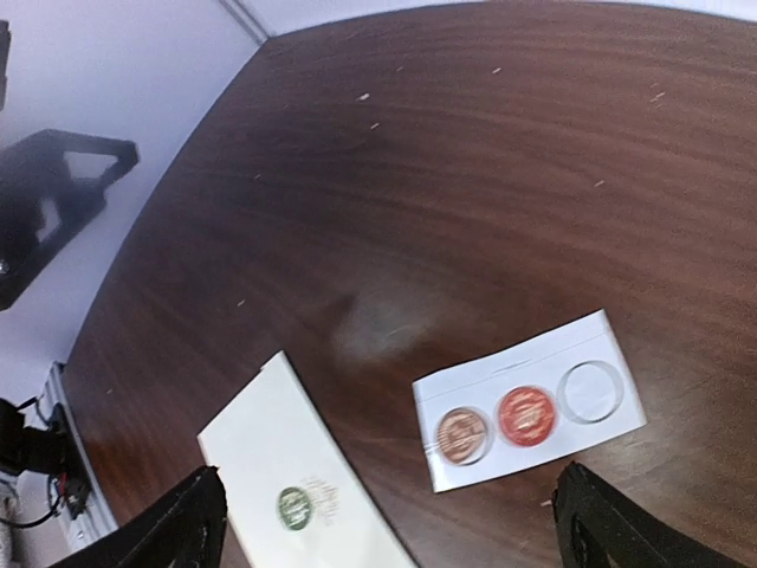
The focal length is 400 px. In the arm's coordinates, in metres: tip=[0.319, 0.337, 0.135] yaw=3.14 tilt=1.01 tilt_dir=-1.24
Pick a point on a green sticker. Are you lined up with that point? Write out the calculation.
Green sticker: pixel (296, 508)
Going straight down, the gripper lands at: (500, 486)
Offset right in the picture ≈ -0.134 m
Offset up in the picture ≈ -0.012 m
Picture right, in the arm's axes = (cos(yaw), sin(yaw)) = (cos(3.14), sin(3.14)) = (-1.000, 0.002)
Picture up, in the arm's axes = (-sin(yaw), cos(yaw)) = (-0.002, -1.000)
Move = offset right · picture right + offset up · picture up = -0.134 · (-1.000, 0.002) + (-0.012) · (-0.002, -1.000) = (0.134, 0.012) m
Goal = tip + move = (0.319, 0.337) + (0.134, 0.012) = (0.453, 0.349) m
Length of the move = √(0.134² + 0.012²) = 0.135 m
Lined up (within 0.02 m)? 0.135 ≥ 0.02, so no
